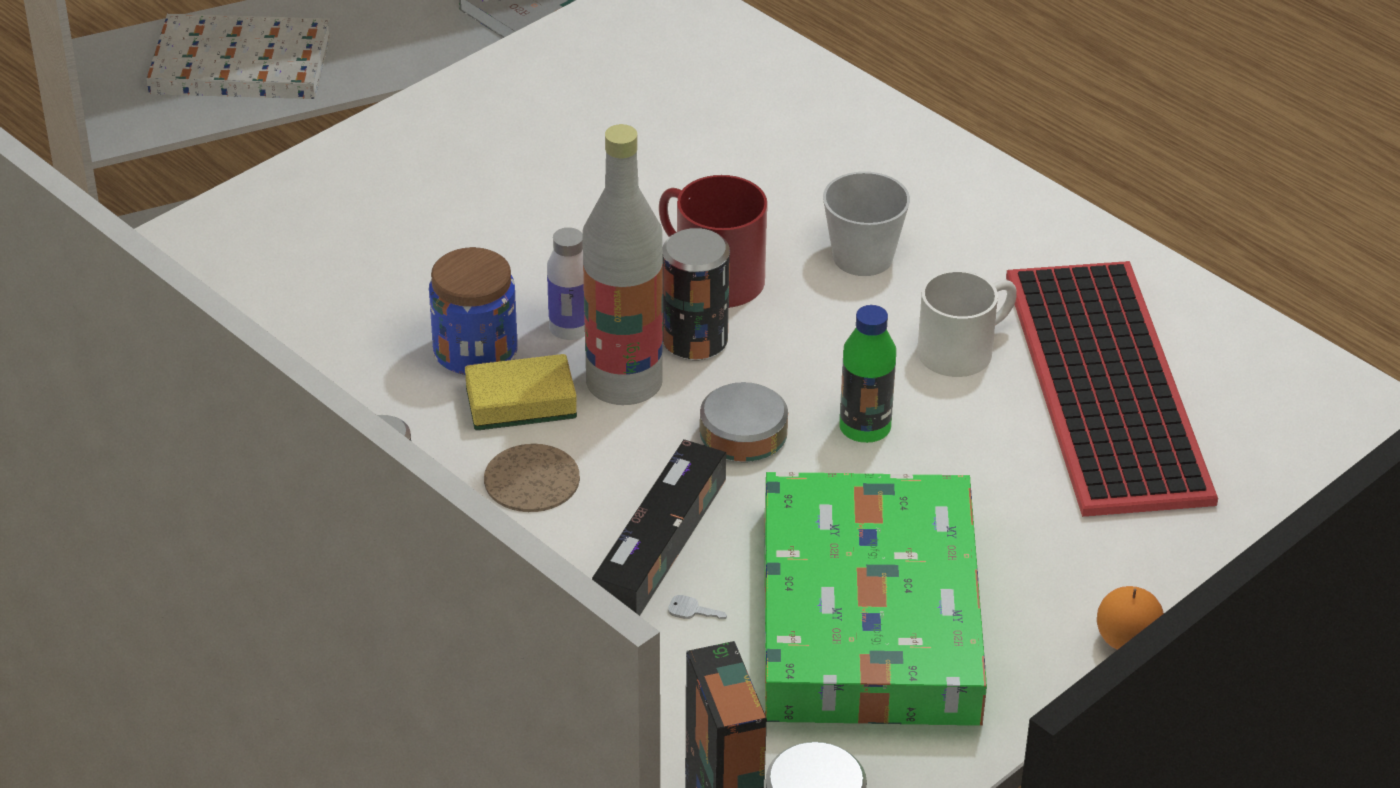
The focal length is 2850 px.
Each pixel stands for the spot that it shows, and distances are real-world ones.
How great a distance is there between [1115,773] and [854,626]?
1.974ft

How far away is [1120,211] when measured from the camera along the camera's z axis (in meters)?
4.15

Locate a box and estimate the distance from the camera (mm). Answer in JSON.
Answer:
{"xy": [662, 524], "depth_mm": 2613}

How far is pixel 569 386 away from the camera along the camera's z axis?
2.77m

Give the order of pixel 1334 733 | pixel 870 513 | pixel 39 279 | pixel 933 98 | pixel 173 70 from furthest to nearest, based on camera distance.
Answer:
pixel 933 98, pixel 173 70, pixel 870 513, pixel 39 279, pixel 1334 733

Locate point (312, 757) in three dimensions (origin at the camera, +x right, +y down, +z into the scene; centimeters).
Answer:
(-32.5, 30.5, 239.4)

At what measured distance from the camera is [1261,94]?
172.02 inches

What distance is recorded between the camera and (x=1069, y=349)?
283.6 centimetres

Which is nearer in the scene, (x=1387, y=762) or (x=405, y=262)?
(x=1387, y=762)

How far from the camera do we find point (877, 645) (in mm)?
2484

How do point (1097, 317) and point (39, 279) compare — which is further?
point (1097, 317)

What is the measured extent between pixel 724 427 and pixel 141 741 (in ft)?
2.05

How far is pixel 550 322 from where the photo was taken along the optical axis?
9.410 ft

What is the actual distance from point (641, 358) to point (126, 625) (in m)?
0.55

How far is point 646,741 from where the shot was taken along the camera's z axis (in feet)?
6.40

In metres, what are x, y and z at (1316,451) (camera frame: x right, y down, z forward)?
(0.595, 0.056, 2.752)

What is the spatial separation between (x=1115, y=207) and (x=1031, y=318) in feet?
4.33

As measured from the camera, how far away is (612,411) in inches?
109.72
